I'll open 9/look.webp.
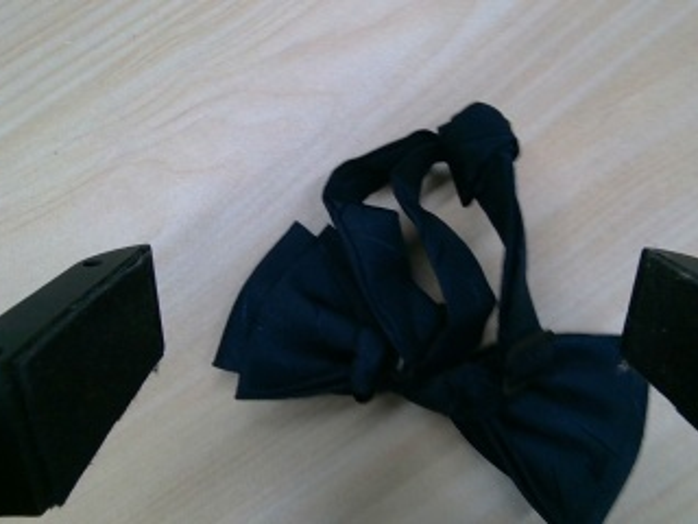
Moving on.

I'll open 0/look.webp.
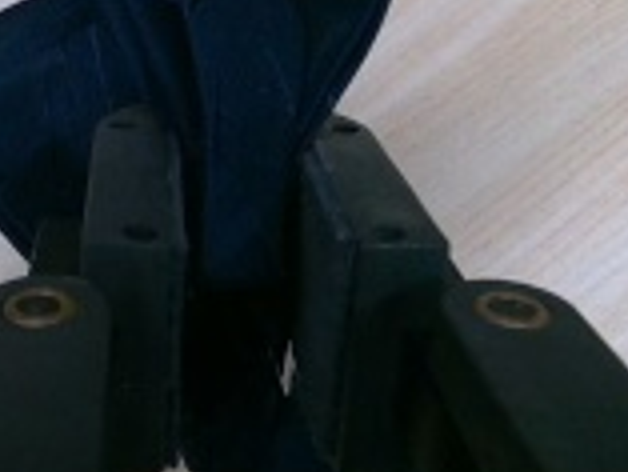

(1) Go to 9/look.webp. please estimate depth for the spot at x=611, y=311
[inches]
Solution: That's 5.4 in.
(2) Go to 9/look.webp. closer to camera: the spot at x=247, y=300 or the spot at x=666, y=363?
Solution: The spot at x=666, y=363 is closer to the camera.
